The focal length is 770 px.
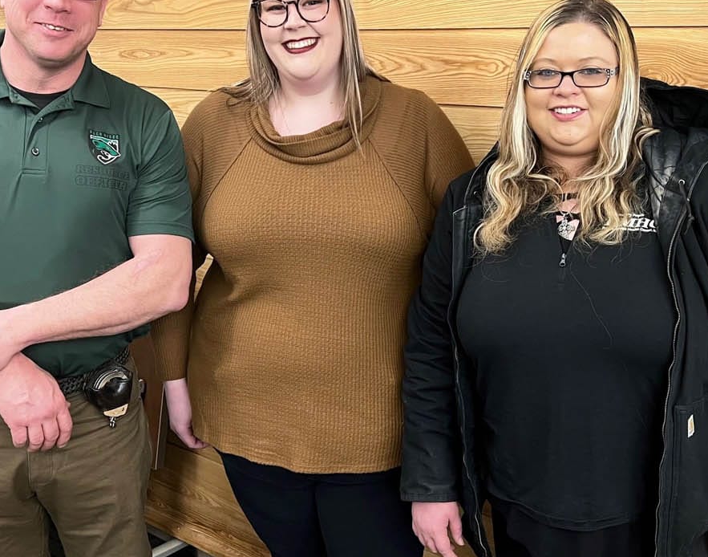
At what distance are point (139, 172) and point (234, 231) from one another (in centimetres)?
21

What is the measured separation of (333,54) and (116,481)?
885mm

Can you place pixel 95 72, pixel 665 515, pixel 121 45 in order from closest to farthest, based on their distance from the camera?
pixel 665 515 < pixel 95 72 < pixel 121 45

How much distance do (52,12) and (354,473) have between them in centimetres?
94

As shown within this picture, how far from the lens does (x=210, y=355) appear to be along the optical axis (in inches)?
57.0

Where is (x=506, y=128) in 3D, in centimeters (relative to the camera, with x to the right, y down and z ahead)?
(23, -23, 118)

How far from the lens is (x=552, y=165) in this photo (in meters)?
1.19

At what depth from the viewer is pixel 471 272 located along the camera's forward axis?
3.92 feet

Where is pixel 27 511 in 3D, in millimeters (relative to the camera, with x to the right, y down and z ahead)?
(-610, 434, 1441)

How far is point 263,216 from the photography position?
51.6 inches

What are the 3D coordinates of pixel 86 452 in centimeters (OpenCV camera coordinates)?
(-49, 32, 142)

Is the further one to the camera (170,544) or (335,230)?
(170,544)

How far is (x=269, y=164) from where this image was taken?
1336 millimetres

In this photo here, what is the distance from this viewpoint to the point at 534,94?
113 cm

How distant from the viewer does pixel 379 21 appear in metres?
1.68

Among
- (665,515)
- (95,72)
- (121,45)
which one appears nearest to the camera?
(665,515)

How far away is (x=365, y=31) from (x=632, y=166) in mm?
803

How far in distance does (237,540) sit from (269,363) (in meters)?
1.11

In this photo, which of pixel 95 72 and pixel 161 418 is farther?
pixel 161 418

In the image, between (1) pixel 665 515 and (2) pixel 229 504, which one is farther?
(2) pixel 229 504

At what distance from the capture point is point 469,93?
160 cm

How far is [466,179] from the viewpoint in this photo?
1.23 meters

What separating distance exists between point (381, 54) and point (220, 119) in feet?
1.52
